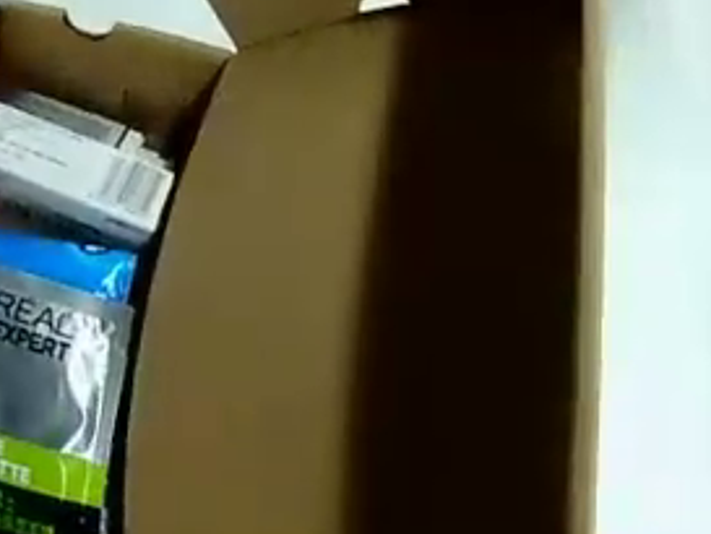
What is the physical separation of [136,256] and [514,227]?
17.1 centimetres

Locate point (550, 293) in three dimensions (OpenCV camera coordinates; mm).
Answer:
(50, 6, 135)

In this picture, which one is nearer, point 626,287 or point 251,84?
point 251,84

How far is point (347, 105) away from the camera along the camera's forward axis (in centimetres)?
19.3

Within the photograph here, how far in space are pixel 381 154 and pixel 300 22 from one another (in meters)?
0.09

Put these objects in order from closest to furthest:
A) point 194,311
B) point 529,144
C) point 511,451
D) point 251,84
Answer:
point 511,451 → point 529,144 → point 194,311 → point 251,84

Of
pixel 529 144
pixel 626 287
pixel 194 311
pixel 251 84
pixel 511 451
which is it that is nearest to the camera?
pixel 511 451

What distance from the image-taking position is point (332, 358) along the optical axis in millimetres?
157

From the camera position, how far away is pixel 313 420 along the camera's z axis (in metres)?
0.15

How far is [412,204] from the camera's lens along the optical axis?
165mm

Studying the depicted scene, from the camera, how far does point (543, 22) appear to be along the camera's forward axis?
0.17 metres

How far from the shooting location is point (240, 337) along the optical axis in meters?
0.17

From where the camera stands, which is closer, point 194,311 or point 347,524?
point 347,524

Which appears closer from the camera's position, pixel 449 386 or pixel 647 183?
pixel 449 386

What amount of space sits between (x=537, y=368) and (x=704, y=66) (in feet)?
2.35

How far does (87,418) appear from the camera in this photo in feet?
0.66

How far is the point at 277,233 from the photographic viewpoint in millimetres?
183

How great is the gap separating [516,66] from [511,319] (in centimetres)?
8.8

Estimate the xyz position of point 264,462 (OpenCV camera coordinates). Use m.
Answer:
(-0.029, 0.055, 0.155)

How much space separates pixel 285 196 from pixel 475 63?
7.7 cm

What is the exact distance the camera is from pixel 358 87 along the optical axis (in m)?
0.20

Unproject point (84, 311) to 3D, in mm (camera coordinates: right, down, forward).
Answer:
(-117, 12, 214)

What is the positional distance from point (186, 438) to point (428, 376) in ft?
0.29
